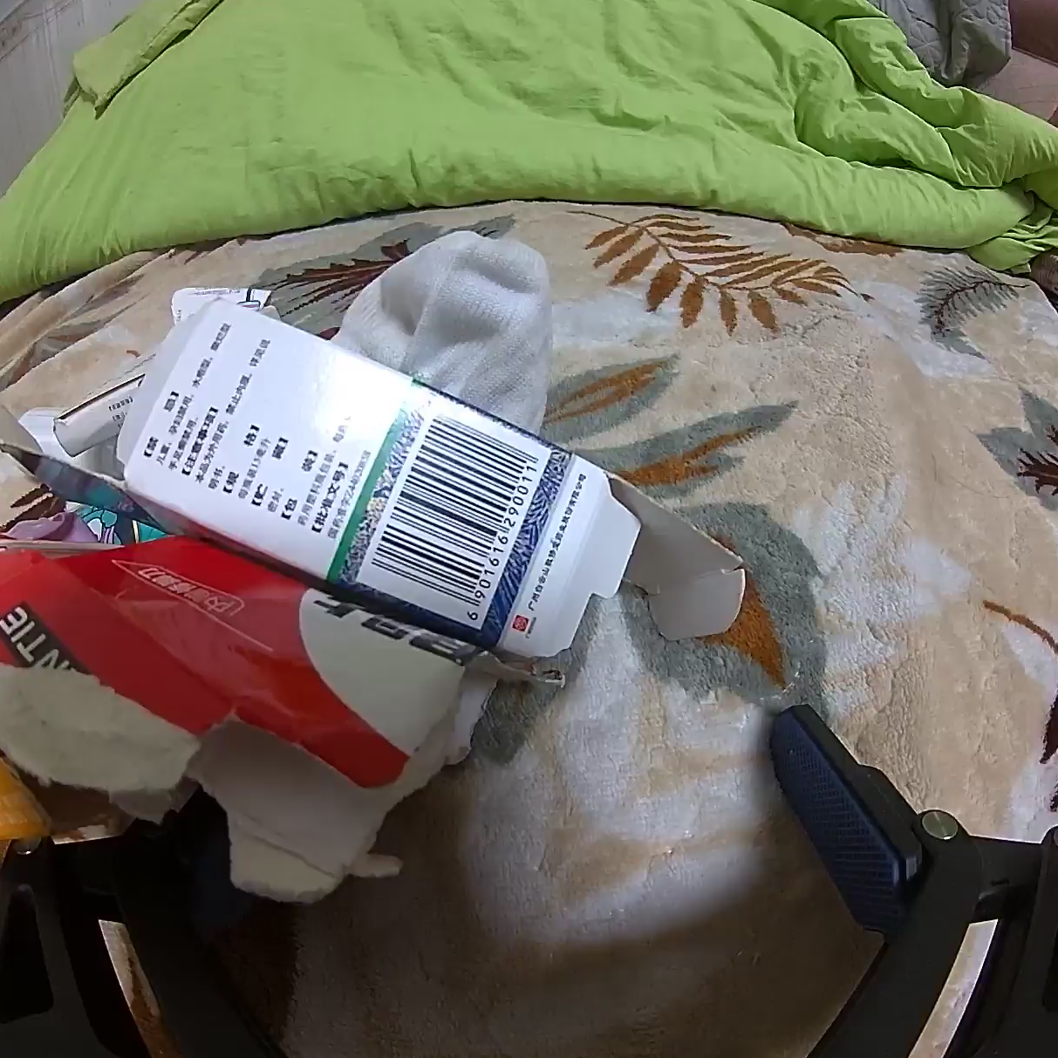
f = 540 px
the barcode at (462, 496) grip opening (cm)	2
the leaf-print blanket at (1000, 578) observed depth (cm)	12
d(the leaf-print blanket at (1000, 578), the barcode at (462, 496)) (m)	0.16
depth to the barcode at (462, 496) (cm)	8
